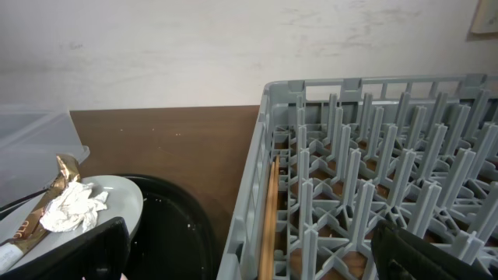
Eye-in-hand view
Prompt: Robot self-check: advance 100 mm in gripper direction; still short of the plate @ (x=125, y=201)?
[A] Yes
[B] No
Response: A

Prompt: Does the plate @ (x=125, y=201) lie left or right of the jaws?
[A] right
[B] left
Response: B

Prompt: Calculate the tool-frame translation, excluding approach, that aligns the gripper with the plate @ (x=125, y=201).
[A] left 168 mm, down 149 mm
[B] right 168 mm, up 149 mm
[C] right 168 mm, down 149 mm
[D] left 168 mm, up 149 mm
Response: A

